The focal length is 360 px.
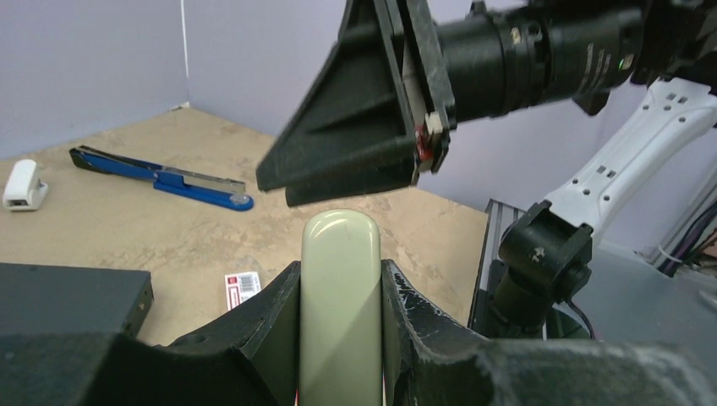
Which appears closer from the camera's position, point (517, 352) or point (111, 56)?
point (517, 352)

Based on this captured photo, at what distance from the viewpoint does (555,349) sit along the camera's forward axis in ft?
0.108

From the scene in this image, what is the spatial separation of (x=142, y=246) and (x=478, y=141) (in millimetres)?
559

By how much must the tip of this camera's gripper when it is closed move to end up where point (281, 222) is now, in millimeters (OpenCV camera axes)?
(-115, -1, 390)

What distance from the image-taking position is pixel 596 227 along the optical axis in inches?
14.11

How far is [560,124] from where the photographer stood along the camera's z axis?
60.6cm

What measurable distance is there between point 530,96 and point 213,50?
0.773m

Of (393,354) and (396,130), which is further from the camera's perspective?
(396,130)

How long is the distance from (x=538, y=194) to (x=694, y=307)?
0.924 feet

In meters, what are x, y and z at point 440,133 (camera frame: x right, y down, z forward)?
(0.036, -0.034, 0.171)

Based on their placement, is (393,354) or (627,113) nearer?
(393,354)

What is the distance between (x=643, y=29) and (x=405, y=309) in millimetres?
197

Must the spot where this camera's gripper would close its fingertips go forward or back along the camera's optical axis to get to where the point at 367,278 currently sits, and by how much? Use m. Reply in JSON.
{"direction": "back", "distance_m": 0.031}

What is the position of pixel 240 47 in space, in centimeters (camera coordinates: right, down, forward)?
(-25.7, -33.0, 75.3)

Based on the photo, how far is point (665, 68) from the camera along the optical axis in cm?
20.1

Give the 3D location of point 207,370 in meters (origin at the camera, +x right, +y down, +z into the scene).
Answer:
(-0.021, 0.022, 0.048)

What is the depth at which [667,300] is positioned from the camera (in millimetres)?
551

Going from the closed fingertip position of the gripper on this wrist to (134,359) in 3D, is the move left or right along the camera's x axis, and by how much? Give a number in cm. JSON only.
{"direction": "left", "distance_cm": 1.7}

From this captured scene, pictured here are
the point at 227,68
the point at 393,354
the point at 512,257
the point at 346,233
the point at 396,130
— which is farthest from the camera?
the point at 227,68

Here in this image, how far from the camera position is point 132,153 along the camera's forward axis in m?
0.618

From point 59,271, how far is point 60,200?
8.00 inches

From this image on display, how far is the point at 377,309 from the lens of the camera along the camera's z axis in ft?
0.379

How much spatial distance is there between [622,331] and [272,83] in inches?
29.03

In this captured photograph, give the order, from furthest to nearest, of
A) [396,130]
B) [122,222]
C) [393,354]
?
[122,222] → [396,130] → [393,354]

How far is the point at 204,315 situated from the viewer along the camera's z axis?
15.01 inches

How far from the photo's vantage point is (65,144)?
0.605 m

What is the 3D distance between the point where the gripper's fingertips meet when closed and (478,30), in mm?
136
